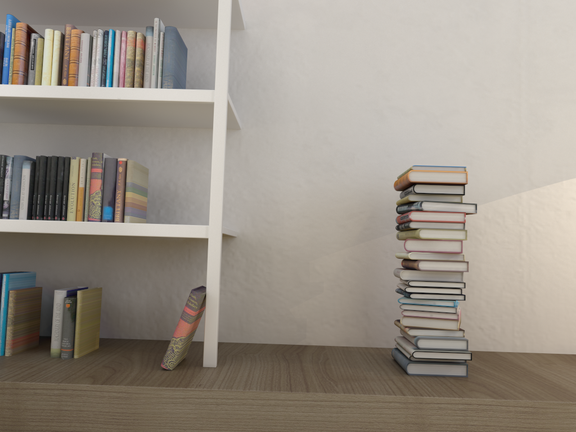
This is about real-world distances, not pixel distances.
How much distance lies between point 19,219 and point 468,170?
1.76 meters

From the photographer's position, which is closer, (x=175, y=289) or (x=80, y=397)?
(x=80, y=397)

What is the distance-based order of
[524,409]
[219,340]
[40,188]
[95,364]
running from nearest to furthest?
[524,409] < [95,364] < [40,188] < [219,340]

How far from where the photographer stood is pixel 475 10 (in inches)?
85.9

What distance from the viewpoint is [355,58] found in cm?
217

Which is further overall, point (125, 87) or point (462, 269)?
point (125, 87)

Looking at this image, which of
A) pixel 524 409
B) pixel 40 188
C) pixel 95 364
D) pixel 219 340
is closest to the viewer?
pixel 524 409

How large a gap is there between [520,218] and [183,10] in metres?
1.65

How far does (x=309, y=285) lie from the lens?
2.11m

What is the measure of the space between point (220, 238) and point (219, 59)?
24.2 inches

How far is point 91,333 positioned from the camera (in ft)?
5.99

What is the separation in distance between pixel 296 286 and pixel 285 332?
0.20 m

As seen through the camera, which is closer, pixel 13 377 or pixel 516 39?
pixel 13 377

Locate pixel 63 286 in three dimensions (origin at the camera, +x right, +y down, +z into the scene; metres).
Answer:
(-0.95, 0.30, 2.12)

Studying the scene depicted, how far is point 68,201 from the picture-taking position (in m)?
1.75

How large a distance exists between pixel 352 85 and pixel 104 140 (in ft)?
3.61

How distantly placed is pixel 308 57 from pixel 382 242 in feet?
2.85

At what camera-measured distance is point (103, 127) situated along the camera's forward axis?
2168mm

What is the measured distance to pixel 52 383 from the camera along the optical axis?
139cm

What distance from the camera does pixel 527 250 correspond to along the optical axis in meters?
2.10

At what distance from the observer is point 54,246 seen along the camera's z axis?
84.0 inches

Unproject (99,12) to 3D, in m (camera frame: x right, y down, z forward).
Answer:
(-0.78, -0.84, 2.07)

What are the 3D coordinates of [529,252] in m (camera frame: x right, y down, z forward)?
(1.02, 0.15, 2.10)
